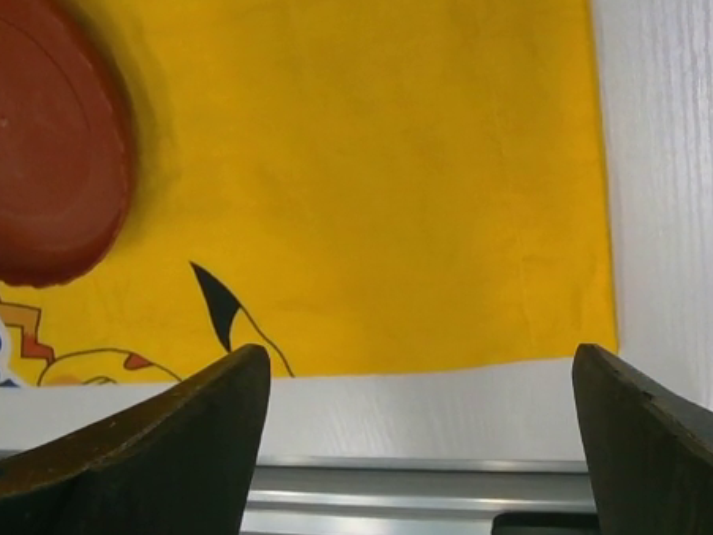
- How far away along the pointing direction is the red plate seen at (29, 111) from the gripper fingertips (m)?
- About 0.179 m, forward only.
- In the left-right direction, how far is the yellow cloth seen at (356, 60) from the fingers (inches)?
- Something like 1.2 in left.
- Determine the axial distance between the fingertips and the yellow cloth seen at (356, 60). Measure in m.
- I'd say 0.160 m.
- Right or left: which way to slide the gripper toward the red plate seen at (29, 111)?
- Left, judging by the image.
